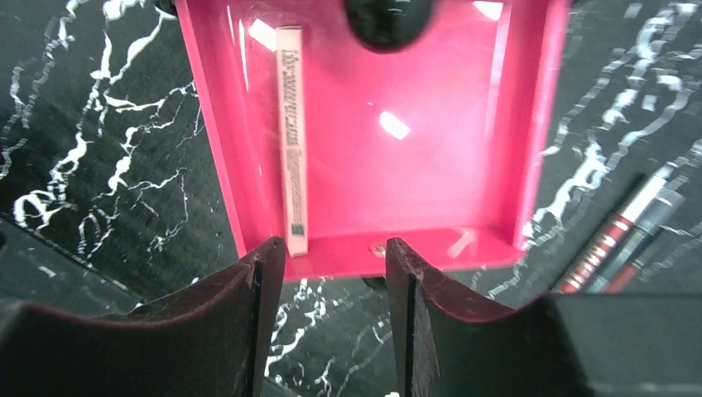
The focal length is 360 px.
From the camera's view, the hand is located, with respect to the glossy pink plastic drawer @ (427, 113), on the left.
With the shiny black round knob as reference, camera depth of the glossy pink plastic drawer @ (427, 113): farther.
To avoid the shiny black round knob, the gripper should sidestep left.
